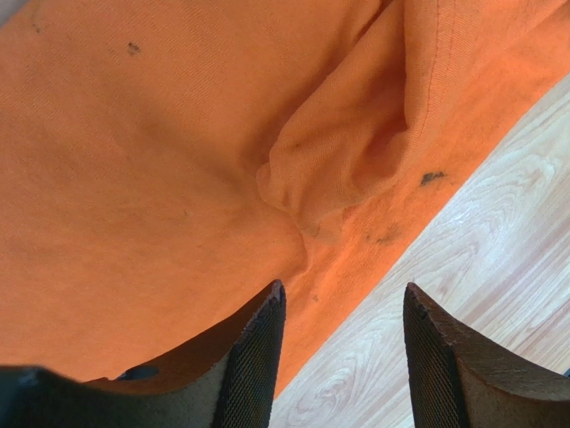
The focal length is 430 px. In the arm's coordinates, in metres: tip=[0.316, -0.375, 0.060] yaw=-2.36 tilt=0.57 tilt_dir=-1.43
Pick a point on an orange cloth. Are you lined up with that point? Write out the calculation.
Orange cloth: pixel (190, 145)
Going straight down, the gripper lands at: (310, 243)
Error right in the picture ≈ -0.043 m
Error up in the picture ≈ 0.046 m
Picture right, in the arm's axes = (cos(yaw), sin(yaw)) = (cos(-2.36), sin(-2.36)) = (-0.710, -0.704)
Picture up, in the arm's axes = (-sin(yaw), cos(yaw)) = (0.704, -0.710)
Move = error right × picture right + error up × picture up = -0.043 × (-0.710, -0.704) + 0.046 × (0.704, -0.710) = (0.063, -0.002) m
Target = tip + move = (0.316, -0.375) + (0.063, -0.002) = (0.379, -0.377) m
Length of the move = √(0.063² + (-0.002)²) = 0.063 m
Lined up (within 0.02 m)? 0.063 ≥ 0.02, so no
